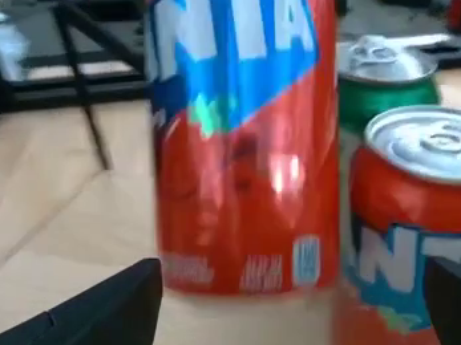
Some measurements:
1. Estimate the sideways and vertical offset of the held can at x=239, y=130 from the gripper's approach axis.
16mm to the left, then 29mm up
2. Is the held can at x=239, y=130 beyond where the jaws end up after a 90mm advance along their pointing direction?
no
